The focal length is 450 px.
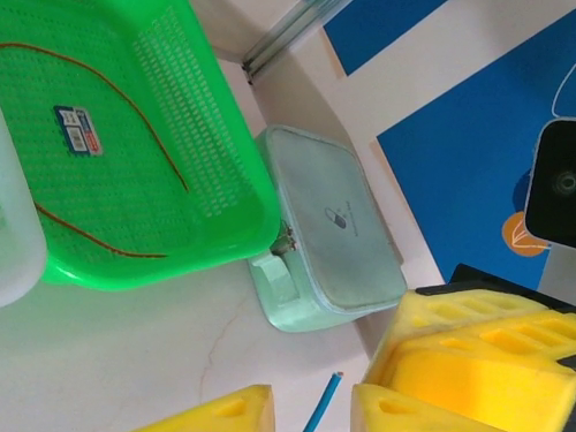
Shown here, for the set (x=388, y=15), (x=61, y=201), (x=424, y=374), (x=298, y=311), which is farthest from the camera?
(x=388, y=15)

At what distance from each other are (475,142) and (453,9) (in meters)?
0.187

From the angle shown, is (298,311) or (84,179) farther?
(298,311)

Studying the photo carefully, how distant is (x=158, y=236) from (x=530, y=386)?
42.8 cm

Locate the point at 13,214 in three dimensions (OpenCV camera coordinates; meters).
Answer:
(-0.167, 0.000, 0.280)

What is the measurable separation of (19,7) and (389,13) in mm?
485

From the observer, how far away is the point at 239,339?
1.623ft

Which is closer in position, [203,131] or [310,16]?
[203,131]

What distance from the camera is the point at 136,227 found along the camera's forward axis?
1.510 feet

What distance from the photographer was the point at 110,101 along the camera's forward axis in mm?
508

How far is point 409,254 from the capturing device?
69.1 cm

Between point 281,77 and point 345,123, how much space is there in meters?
0.154

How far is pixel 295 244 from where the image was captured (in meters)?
0.504

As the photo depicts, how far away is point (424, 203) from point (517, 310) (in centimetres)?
56.9

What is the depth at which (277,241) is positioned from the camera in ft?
1.691

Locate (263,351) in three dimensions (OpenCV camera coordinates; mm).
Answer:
(-28, 156, 512)

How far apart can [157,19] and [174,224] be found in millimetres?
245

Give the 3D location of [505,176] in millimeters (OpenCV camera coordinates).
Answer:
(295, -53, 606)

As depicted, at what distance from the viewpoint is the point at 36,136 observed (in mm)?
426

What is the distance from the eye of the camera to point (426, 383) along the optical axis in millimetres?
89

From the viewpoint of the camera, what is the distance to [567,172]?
0.478ft

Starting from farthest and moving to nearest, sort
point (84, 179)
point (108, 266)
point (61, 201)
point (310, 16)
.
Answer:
point (310, 16)
point (84, 179)
point (61, 201)
point (108, 266)

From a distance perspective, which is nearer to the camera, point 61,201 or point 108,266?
point 108,266
